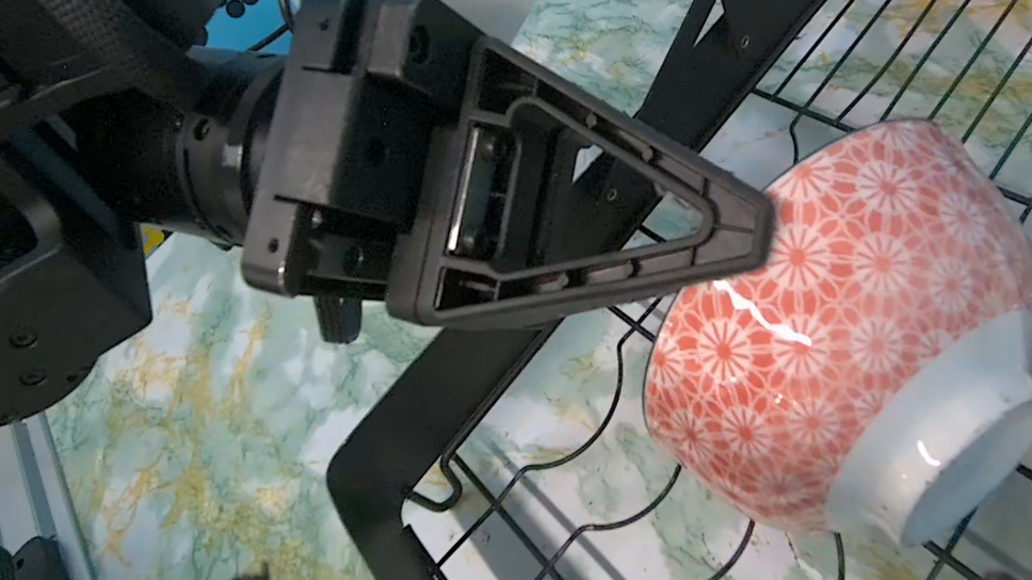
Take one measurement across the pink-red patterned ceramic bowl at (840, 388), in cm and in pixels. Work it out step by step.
Real size ≈ 10.0 cm
Edges: (741, 509), (1000, 197)
Size in pixels = √((1000 - 741)² + (509 - 197)²) = 405 px
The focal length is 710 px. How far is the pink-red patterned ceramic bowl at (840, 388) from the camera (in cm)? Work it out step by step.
Distance = focal length × real size / size in pixels = 710 × 10.0 / 405 = 17.5 cm
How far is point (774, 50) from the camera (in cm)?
36.5
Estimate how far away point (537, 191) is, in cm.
18.9
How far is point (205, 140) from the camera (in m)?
0.198
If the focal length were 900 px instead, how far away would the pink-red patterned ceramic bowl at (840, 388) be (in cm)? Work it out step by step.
Distance = focal length × real size / size in pixels = 900 × 10.0 / 405 = 22.2 cm
